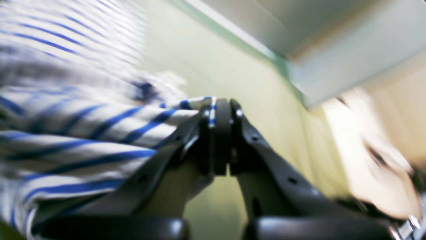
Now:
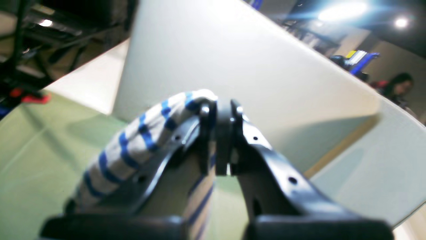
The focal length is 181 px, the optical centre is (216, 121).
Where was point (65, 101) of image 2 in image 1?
out of view
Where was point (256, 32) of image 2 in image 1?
out of view
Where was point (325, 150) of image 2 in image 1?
[329, 14]
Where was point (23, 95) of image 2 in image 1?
out of view
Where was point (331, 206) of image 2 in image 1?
on the gripper
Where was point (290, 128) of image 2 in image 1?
out of view
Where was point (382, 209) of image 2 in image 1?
[363, 67]
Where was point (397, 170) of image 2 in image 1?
[392, 28]
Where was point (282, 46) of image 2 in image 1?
out of view
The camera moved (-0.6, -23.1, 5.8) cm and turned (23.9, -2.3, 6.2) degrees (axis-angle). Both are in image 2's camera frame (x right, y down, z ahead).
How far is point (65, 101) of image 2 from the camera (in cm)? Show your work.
Match in image 1: out of view, so can't triangulate
Estimated depth ≈ 55.1 cm
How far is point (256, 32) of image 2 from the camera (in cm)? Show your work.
Match in image 1: out of view, so can't triangulate
Estimated depth ≈ 43.5 cm
